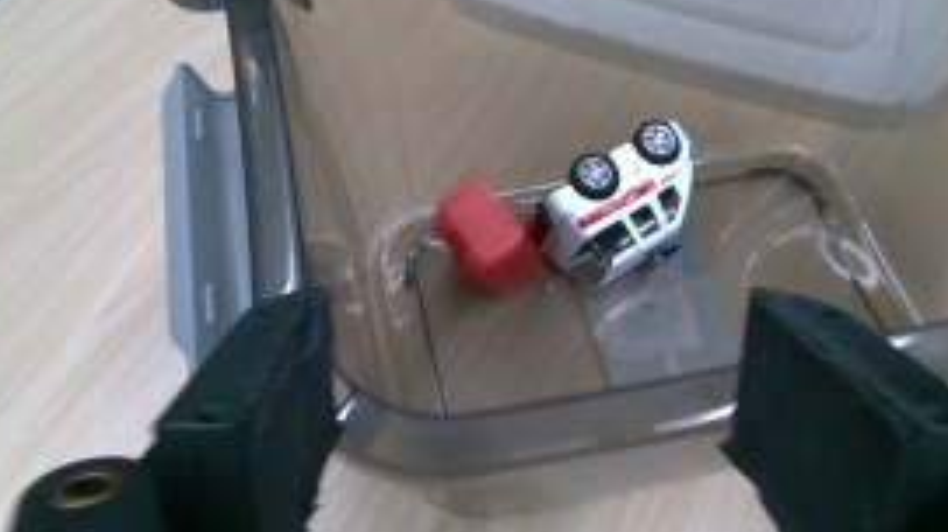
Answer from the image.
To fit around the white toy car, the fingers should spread four centimetres.
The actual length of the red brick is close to four centimetres.
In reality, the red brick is three centimetres wide.
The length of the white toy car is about six centimetres.
